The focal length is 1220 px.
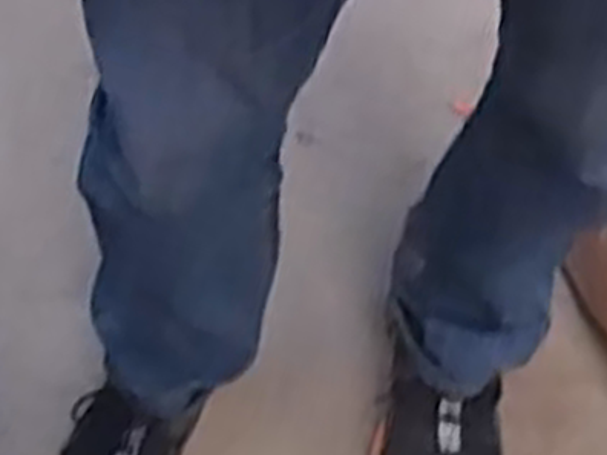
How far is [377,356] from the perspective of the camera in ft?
3.57

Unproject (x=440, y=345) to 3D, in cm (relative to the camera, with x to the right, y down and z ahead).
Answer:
(10.6, 9.1, 96.6)

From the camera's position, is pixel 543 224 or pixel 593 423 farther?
pixel 593 423

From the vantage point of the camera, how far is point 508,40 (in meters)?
0.77

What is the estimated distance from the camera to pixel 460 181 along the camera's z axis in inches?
35.18

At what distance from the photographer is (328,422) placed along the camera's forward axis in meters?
1.07

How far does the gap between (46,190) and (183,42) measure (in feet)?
2.00

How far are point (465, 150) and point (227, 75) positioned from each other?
285 millimetres

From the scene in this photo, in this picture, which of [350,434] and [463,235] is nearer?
[463,235]

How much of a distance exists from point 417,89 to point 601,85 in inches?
22.18

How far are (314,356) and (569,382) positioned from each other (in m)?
0.22

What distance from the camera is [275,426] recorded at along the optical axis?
1071 millimetres

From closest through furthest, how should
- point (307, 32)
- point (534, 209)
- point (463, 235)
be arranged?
point (307, 32) < point (534, 209) < point (463, 235)

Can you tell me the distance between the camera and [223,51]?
0.63m

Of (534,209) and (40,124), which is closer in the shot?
(534,209)

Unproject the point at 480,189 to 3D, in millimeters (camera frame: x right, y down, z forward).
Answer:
(123, -27, 864)

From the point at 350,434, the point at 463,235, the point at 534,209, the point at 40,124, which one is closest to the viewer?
the point at 534,209

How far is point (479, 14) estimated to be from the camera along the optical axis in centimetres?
125.1

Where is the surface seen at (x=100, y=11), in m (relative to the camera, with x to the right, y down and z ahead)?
(-0.106, -0.113, 0.632)

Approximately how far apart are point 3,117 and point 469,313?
548mm

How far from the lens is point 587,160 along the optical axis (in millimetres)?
731

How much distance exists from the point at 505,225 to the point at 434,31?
42.4 centimetres

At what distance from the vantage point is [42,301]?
1.14 meters
